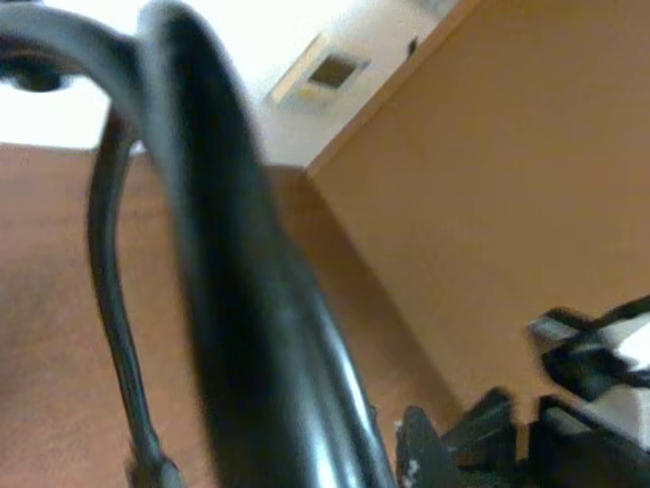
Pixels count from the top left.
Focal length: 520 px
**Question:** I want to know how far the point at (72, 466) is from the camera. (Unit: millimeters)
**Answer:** 442

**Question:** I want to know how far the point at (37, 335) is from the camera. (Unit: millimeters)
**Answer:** 493

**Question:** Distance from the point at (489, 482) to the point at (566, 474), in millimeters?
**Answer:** 56

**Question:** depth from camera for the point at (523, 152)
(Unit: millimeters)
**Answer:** 782

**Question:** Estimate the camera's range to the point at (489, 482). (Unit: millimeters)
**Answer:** 313

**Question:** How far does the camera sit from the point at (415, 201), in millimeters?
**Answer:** 901

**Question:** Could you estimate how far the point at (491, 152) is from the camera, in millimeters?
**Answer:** 813

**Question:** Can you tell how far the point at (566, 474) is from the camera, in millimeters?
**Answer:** 272

